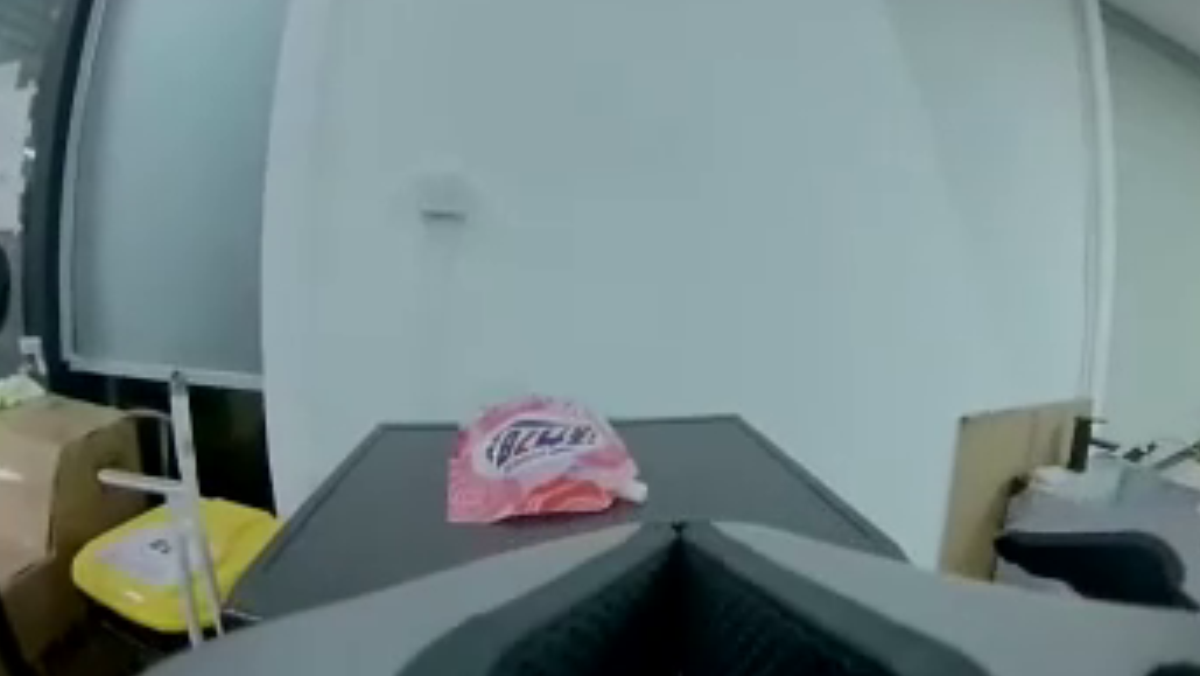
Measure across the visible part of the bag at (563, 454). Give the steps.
Physical size ≈ 21.4 cm
Edge pixels: (451, 466), (628, 448)
Apparent size = √((628 − 451)² + (466 − 448)²) = 178 px
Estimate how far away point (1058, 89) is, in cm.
146.9
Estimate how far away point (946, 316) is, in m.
1.340
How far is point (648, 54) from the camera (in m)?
1.105
